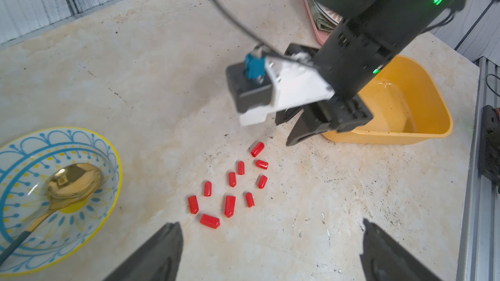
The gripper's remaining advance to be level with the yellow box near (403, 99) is 33cm.
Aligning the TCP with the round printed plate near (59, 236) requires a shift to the left.
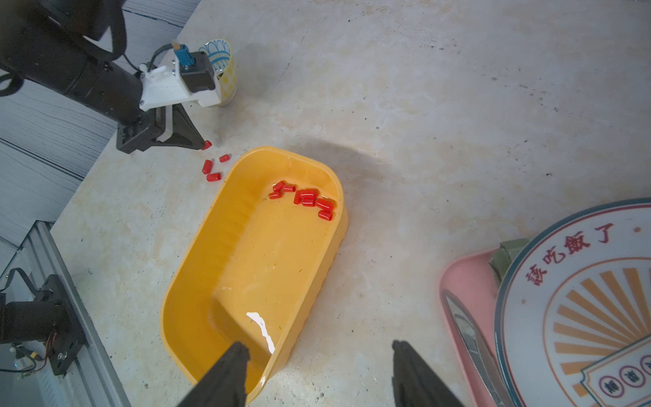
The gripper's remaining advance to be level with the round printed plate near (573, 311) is 7cm.
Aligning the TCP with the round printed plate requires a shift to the right.
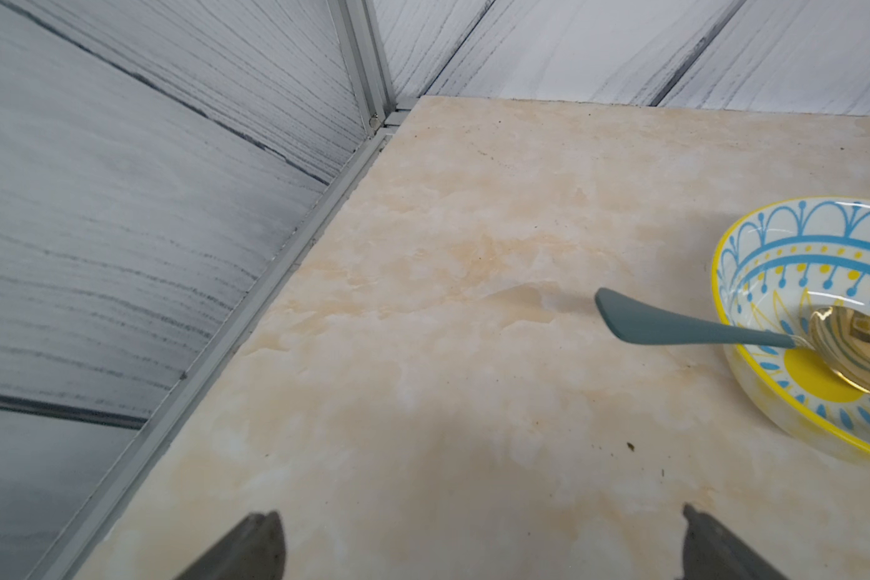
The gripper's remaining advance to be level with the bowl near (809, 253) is 12cm.
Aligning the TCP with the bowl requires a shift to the right.
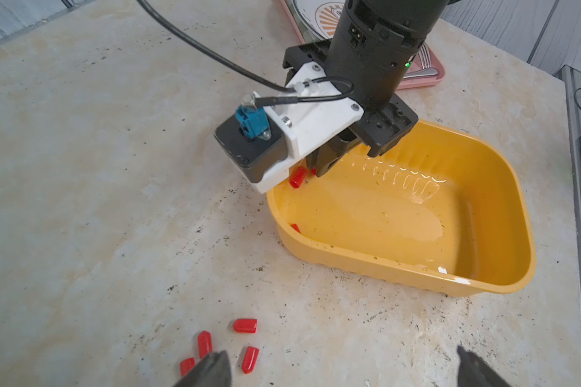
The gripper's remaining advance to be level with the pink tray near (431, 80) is 40cm.
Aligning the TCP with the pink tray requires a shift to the right.
